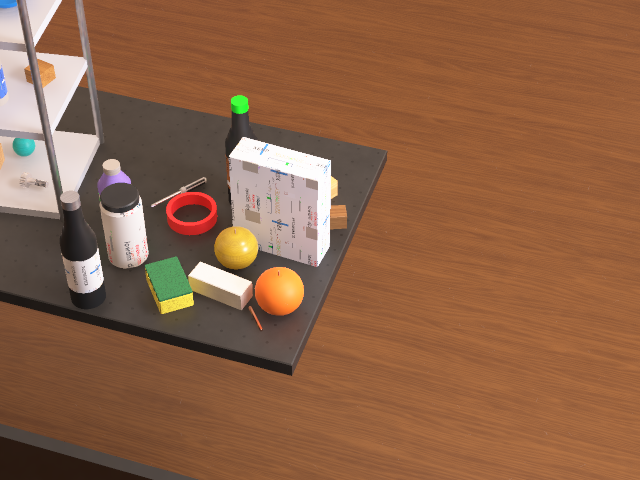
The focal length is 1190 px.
**How far do you reckon the spot at (228, 125) is from the block at (220, 285), in m? Answer in JSON.**
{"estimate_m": 0.48}

**What's the camera depth reading for the ball at (23, 146), in m? Answer in JSON.**
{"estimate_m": 2.27}

**what is distance of the bolt at (29, 180) to the camera
Use m. Answer in JSON.**
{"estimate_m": 2.22}

**How far does the camera sit from the box at (282, 199), in m? Answer in JSON.**
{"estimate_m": 2.03}

**How long would a straight line from the bolt at (29, 180) to the spot at (10, 188) be, in m? Answer in JSON.**
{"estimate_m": 0.04}

**What's the distance to the block at (220, 285) from the camera position, in m? Answer in JSON.**
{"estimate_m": 2.02}

**how far apart the box at (282, 199) and the ball at (23, 146)
Use m. Answer in JSON.**
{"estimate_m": 0.57}

